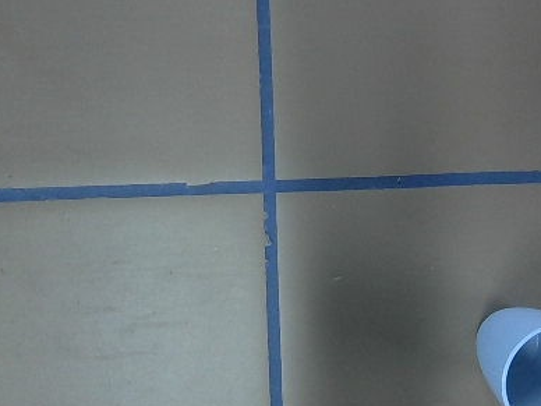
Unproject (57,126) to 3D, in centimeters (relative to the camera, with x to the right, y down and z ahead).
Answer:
(-16.3, -5.9, 50.9)

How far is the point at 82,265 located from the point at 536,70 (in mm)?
385

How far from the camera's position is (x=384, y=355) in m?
0.51

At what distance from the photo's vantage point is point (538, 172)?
1.634 ft

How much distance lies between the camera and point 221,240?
51.0cm

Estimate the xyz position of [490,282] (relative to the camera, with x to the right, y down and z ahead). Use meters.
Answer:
(0.175, 0.063, 0.505)

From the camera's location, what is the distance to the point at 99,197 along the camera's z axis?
1.677 feet

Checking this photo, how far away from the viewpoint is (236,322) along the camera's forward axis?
0.51 metres

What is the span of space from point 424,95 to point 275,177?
0.13 m

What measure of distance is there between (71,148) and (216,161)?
0.367ft

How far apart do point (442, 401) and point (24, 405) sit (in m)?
0.34

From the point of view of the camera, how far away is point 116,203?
51.1 centimetres

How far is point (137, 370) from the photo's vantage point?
518mm

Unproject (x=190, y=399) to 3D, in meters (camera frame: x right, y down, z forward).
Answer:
(-0.064, 0.158, 0.518)

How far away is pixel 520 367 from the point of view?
505 mm

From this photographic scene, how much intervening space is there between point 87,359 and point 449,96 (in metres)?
0.35

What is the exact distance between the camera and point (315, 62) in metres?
0.50

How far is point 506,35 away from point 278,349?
0.30 m
